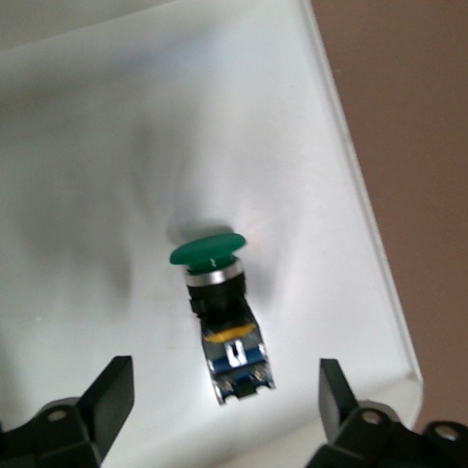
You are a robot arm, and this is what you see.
Query: Locate a button and estimate the distance from the camera (inches).
Result: x=220, y=320, 8.1 in
